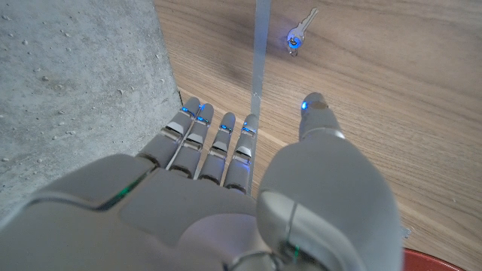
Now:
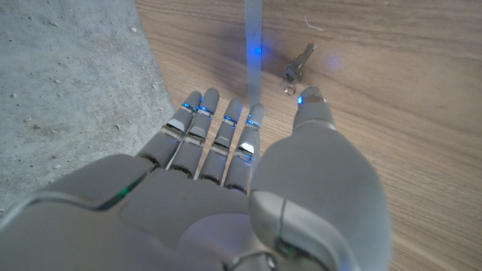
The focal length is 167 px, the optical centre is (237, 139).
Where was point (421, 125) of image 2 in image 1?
[397, 80]
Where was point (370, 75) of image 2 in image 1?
[361, 36]
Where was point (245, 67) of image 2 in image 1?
[252, 33]
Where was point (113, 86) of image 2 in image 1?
[119, 49]
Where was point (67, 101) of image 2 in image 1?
[75, 57]
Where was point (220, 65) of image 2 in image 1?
[228, 32]
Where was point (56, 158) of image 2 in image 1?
[61, 114]
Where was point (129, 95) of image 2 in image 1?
[134, 61]
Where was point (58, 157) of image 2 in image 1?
[63, 114]
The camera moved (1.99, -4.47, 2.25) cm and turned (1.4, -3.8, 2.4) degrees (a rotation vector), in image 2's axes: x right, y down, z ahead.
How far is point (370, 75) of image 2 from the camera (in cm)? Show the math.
Same point in image 1: (361, 36)
Lens distortion: small, but non-square pixels can throw off triangulation
Depth by eye ~ 12.7 cm
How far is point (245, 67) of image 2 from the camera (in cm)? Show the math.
Same point in image 1: (252, 33)
Lens distortion: small, but non-square pixels can throw off triangulation
Depth by eye ~ 19.5 cm
